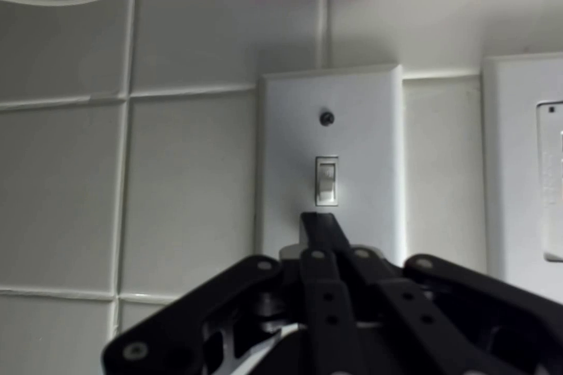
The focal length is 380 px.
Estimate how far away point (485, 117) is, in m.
0.17
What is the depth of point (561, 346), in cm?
8.8
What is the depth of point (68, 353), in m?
0.21
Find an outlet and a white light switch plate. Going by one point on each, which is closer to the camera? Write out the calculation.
Outlet: at (560, 115), depth: about 16.0 cm
White light switch plate: at (356, 92), depth: about 18.3 cm
Compare the depths: 16.0 < 18.3
Answer: outlet
